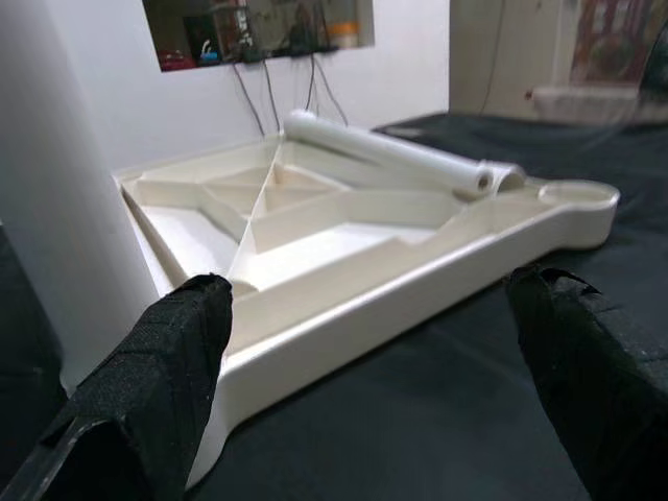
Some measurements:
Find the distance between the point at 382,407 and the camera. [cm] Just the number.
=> 19.2
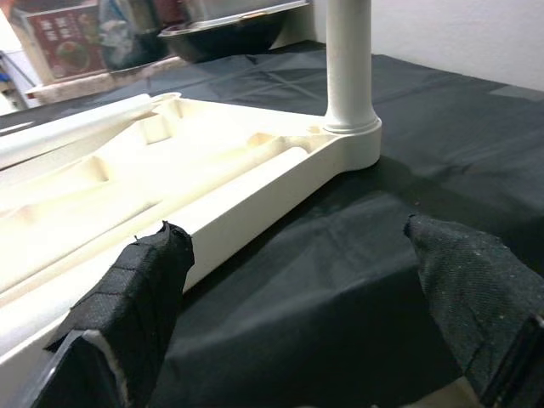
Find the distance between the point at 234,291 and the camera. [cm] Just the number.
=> 19.8
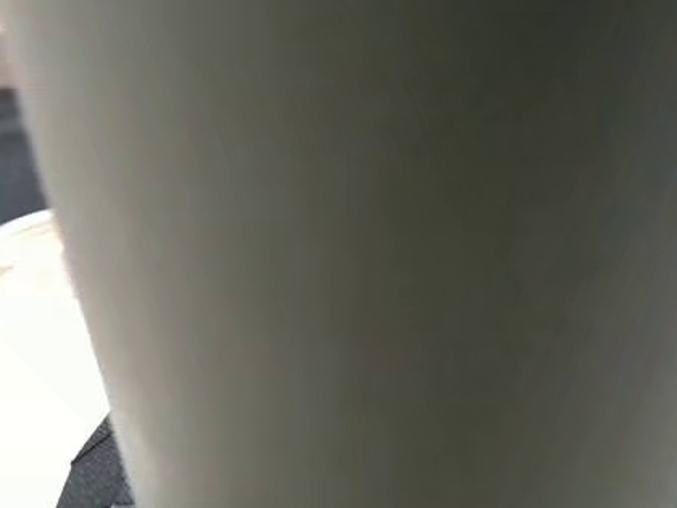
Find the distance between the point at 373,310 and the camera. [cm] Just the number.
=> 4.9
